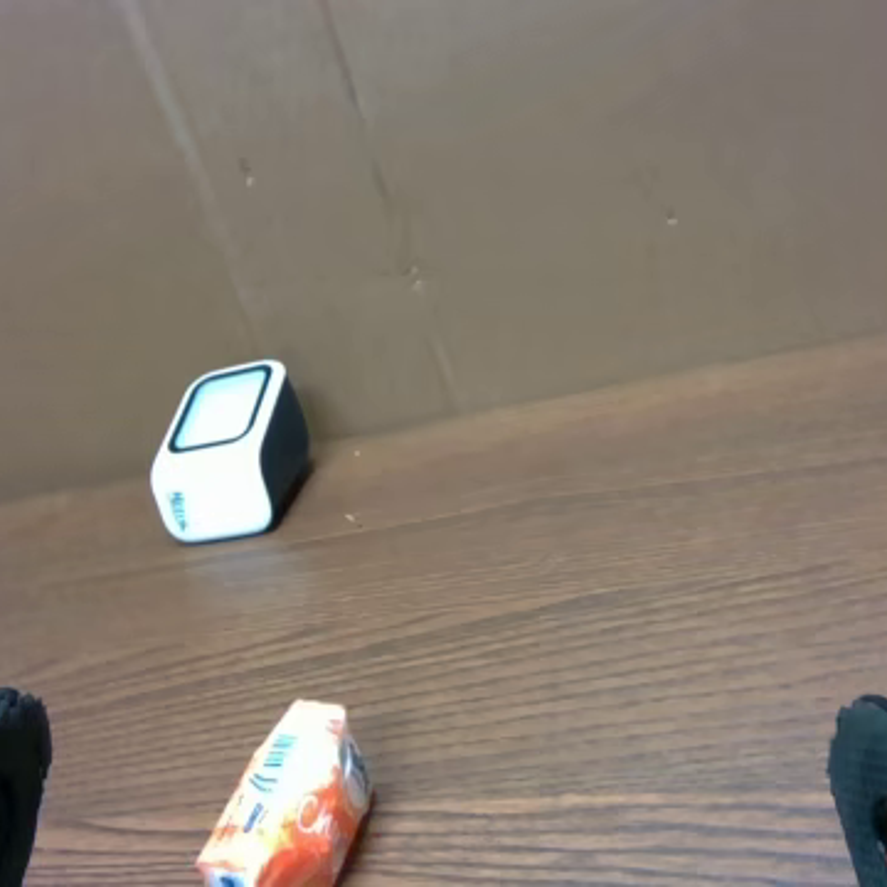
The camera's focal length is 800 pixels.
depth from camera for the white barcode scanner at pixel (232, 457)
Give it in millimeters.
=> 559 mm
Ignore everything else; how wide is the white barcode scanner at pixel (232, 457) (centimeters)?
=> 11.9 cm
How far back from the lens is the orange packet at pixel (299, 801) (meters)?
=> 0.282 m
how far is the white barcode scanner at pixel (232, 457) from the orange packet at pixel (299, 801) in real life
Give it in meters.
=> 0.317 m
